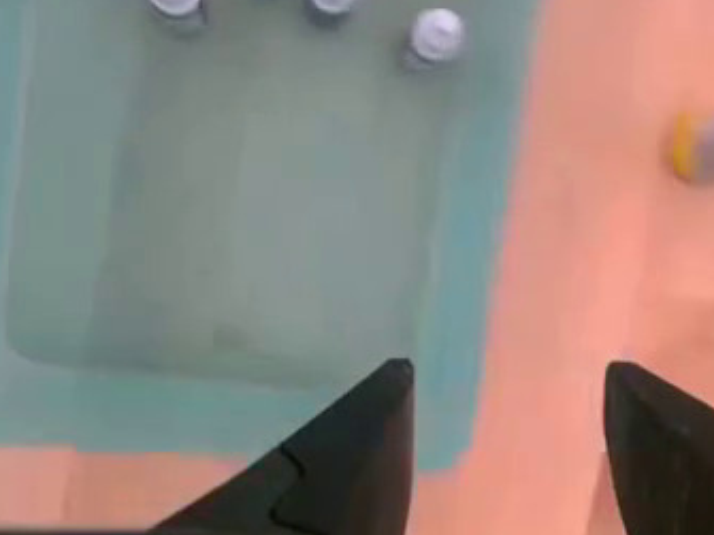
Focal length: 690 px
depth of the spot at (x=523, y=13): 0.301 m
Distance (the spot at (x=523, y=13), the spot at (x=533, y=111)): 0.042 m
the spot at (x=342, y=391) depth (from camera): 0.308 m
